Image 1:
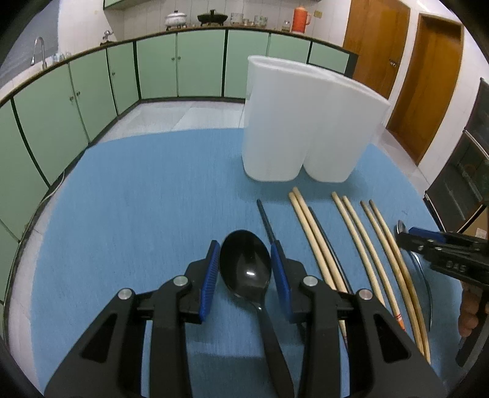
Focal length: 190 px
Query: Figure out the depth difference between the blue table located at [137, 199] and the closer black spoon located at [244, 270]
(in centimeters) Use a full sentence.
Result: Taking the black spoon located at [244, 270] as the reference, the blue table located at [137, 199] is farther away by 6.6 centimetres.
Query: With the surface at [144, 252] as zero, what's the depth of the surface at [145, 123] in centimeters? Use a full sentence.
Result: The surface at [145, 123] is farther from the camera than the surface at [144, 252] by 117.7 centimetres.
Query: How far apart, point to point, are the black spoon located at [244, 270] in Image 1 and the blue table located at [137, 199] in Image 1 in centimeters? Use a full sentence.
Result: The Euclidean distance from the black spoon located at [244, 270] in Image 1 to the blue table located at [137, 199] in Image 1 measures 13.7 centimetres.
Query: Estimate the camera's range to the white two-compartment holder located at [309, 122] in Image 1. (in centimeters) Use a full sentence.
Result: The white two-compartment holder located at [309, 122] in Image 1 sits 14.9 centimetres from the camera.
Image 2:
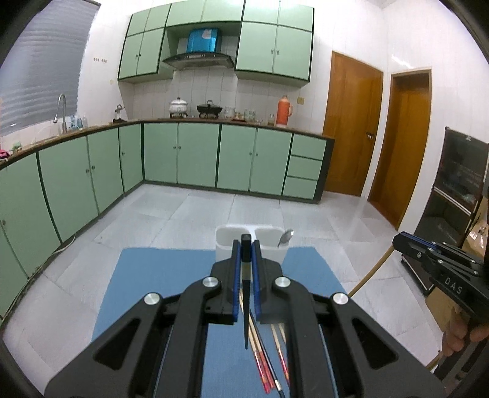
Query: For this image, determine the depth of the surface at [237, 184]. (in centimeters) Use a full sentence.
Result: In camera coordinates, the surface at [237, 184] has a depth of 204.9 centimetres.
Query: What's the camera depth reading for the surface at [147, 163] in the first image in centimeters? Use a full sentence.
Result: The camera sees the surface at [147, 163] in the first image at a depth of 21.0 centimetres.
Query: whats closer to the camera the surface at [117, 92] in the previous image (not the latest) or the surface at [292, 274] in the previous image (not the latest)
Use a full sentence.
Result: Of the surface at [117, 92] in the previous image (not the latest) and the surface at [292, 274] in the previous image (not the latest), the camera is closer to the surface at [292, 274] in the previous image (not the latest).
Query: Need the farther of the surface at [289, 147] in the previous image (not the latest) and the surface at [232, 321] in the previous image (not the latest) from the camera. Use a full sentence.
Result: Of the surface at [289, 147] in the previous image (not the latest) and the surface at [232, 321] in the previous image (not the latest), the one sitting further away is the surface at [289, 147] in the previous image (not the latest).
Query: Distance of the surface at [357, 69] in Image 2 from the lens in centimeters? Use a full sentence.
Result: The depth of the surface at [357, 69] in Image 2 is 178.6 centimetres.
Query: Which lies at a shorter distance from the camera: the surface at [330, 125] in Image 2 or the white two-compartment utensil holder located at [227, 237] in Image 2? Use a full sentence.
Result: Looking at the surface at [330, 125] in Image 2 and the white two-compartment utensil holder located at [227, 237] in Image 2, the camera sits closer to the white two-compartment utensil holder located at [227, 237] in Image 2.
